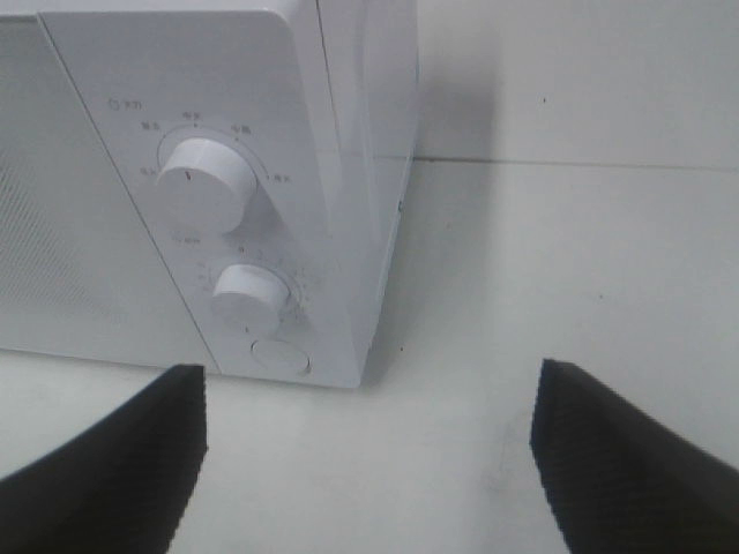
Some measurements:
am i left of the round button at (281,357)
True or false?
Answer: false
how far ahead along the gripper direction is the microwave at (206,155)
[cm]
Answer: 13.4 centimetres
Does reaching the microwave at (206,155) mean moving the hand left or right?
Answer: left
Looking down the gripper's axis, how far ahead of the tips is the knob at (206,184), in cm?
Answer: 13.3 centimetres
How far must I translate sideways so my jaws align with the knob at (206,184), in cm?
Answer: left by 6.5 centimetres
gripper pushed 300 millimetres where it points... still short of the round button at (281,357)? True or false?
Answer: false
